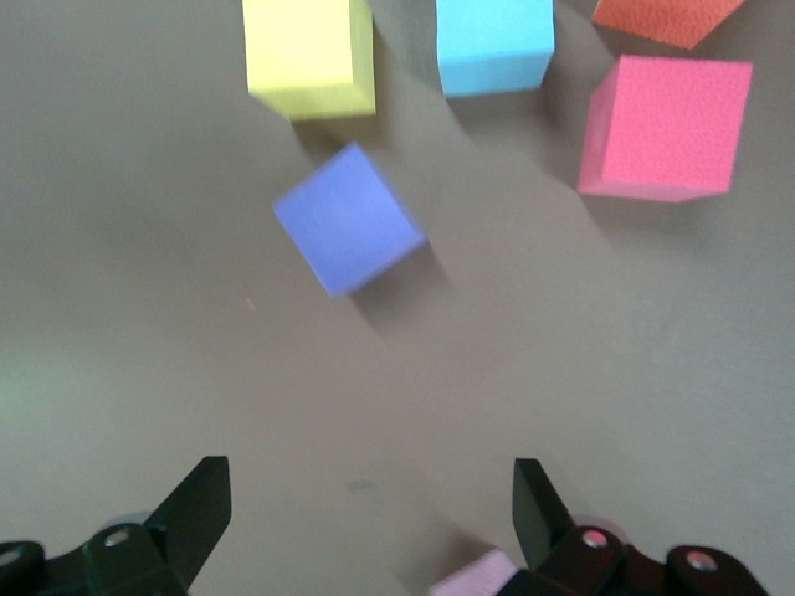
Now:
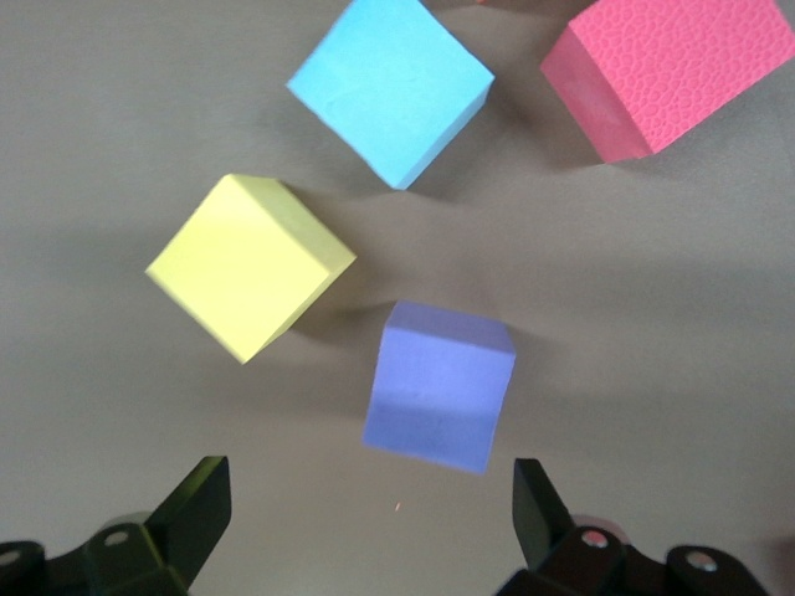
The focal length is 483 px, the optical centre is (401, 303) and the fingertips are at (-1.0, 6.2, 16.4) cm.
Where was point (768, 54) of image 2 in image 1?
[706, 176]
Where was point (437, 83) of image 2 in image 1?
[517, 20]
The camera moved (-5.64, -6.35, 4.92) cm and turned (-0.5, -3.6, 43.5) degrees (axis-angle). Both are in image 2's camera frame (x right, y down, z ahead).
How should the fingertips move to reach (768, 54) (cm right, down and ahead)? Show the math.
In image 1: (706, 176)
Lens distortion: small
Corrected for the turn = (706, 176) rotated by (0.5, 3.6, -43.5) degrees = (566, -25)
Shift in x = 566 − 768 = -202 px
Pixels from centre = 566 − 401 = 165 px
Depth = (focal length × move right − pixels from centre × move ahead) ÷ shift = (483 × (-5.64) − 165 × 4.92) ÷ (-202) = (-2724.12 − 811.8) ÷ (-202) = -3535.92 ÷ (-202) = 17.5 cm
Right of the camera = (x − centre x) × depth ÷ focal length = (768 − 401) × 17.5 ÷ 483 = 13.3 cm
Down from the camera = (y − centre y) × depth ÷ focal length = (54 − 303) × 17.5 ÷ 483 = -9.0 cm
From the fingertips = (right, down, depth) − fingertips = (13.3, -9.0, 17.5) − (-1.0, 6.2, 16.4) = (14.3, -15.2, 1.1) cm
If I closed now, would that point be between the fingertips? no
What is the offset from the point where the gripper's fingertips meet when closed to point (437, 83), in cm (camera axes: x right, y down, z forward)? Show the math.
In image 1: (517, 20)
Lens distortion: small
Corrected for the turn = (517, 20) rotated by (0.5, 3.6, -43.5) degrees = (316, 1)
Shift in x = 316 − 437 = -121 px
Pixels from centre = 316 − 401 = -85 px
Depth = (focal length × move right − pixels from centre × move ahead) ÷ shift = (483 × (-5.64) − (-85) × 4.92) ÷ (-121) = (-2724.12 − (-418.2)) ÷ (-121) = -2305.92 ÷ (-121) = 19.1 cm
Right of the camera = (x − centre x) × depth ÷ focal length = (437 − 401) × 19.1 ÷ 483 = 1.4 cm
Down from the camera = (y − centre y) × depth ÷ focal length = (83 − 303) × 19.1 ÷ 483 = -8.7 cm
From the fingertips = (right, down, depth) − fingertips = (1.4, -8.7, 19.1) − (-1.0, 6.2, 16.4) = (2.4, -14.9, 2.7) cm
If I closed now, would that point be between the fingertips? no
